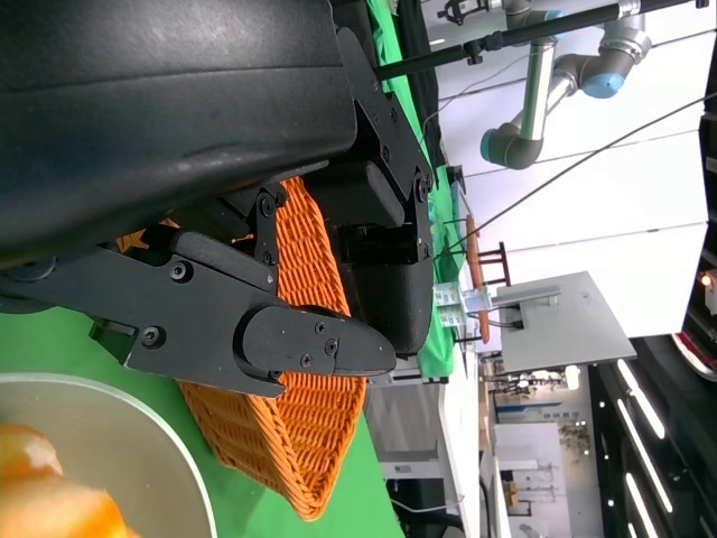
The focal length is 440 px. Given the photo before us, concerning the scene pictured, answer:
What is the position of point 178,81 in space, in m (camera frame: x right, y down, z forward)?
(-0.025, -0.025, 0.057)

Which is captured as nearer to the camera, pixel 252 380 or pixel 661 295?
pixel 252 380

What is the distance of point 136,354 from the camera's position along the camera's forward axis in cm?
7.4

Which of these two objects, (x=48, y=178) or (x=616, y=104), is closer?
(x=48, y=178)

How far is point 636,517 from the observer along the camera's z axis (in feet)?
14.475

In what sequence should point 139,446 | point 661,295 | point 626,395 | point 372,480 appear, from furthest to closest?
point 626,395, point 661,295, point 372,480, point 139,446

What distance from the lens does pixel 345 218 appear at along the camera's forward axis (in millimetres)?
123

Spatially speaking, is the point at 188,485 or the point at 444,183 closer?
the point at 188,485

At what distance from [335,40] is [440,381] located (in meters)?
1.005

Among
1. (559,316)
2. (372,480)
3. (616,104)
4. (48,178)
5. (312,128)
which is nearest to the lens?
(48,178)

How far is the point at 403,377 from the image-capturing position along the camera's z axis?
103.6 centimetres

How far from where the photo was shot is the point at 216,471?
1.142 feet

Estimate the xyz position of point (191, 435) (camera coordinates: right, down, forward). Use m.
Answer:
(-0.132, 0.125, 0.329)

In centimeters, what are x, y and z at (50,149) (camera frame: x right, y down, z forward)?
(-3.5, -1.3, 4.8)

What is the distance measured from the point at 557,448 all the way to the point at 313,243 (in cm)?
484.6

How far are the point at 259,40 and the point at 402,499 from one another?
58.31 inches

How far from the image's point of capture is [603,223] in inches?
73.69

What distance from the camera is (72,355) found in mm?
253

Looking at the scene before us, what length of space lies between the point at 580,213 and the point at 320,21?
2030 mm

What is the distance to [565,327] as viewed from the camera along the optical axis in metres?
1.329

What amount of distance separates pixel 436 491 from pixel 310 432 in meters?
1.071

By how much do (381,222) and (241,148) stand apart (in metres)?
0.061

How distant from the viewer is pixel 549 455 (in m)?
4.468
